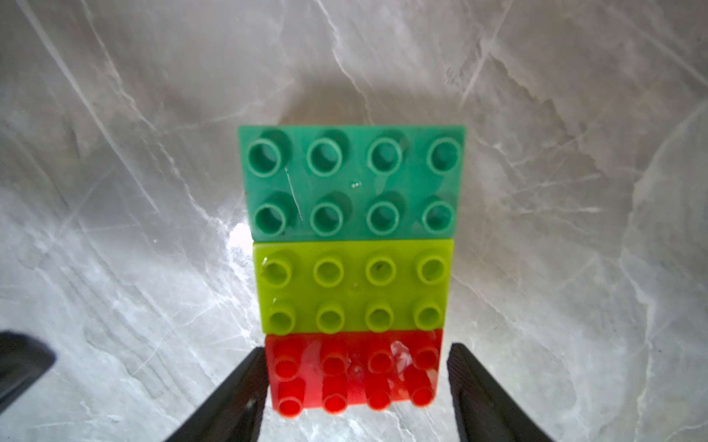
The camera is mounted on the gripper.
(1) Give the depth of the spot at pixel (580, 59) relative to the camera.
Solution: around 101 mm
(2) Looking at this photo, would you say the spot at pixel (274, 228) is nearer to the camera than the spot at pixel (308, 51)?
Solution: yes
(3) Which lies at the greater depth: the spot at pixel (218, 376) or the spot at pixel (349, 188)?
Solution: the spot at pixel (218, 376)
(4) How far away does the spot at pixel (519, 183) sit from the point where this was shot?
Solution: around 114 mm
